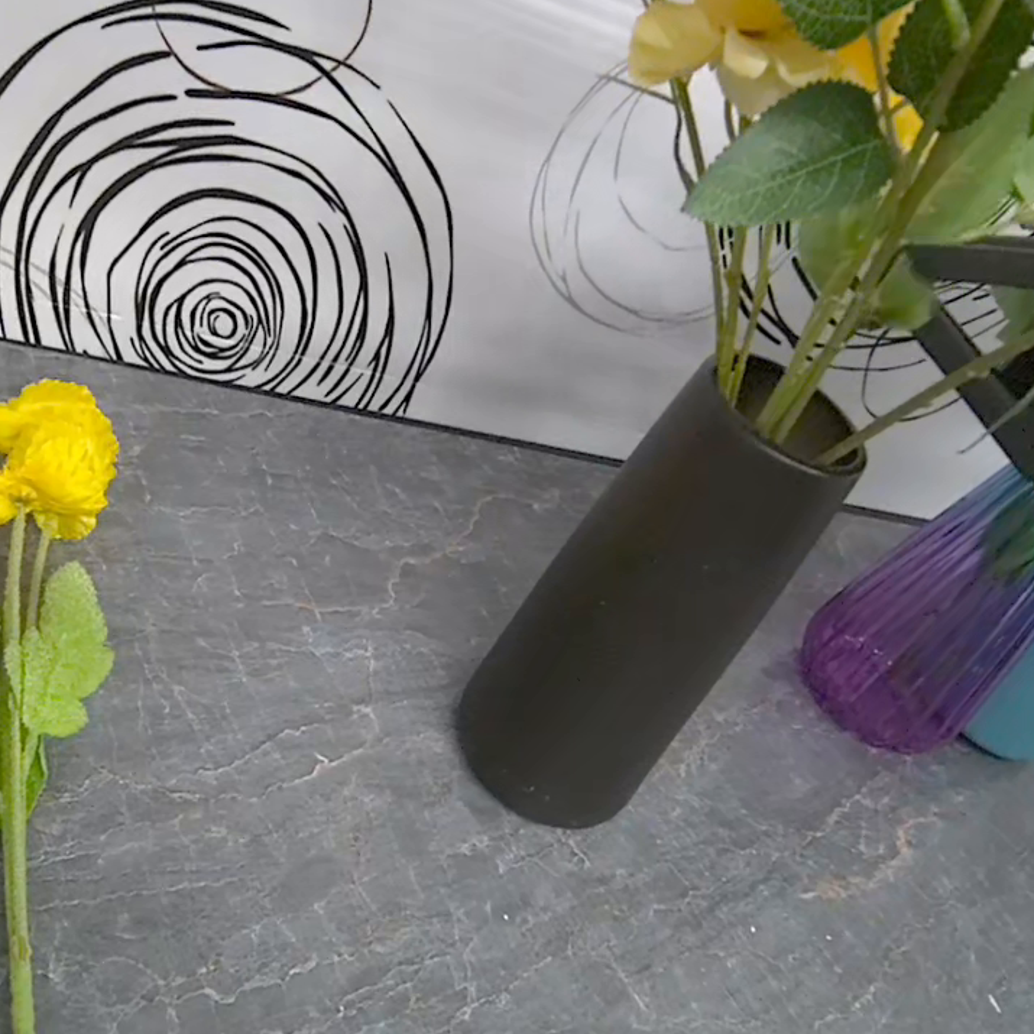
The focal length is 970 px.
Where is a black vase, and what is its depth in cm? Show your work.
Location: (668, 573)
Edge pixels: (572, 533), (737, 654)
Apparent size = sqrt((737 - 572)**2 + (654 - 533)**2) = 205 px
Actual size ~ 7.9 cm
Distance from the camera = focal length * actual size / apparent size = 970 * 7.9 / 205 = 37.4 cm
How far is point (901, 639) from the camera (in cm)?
57.8
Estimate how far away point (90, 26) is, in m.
0.514
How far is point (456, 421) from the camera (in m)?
0.724
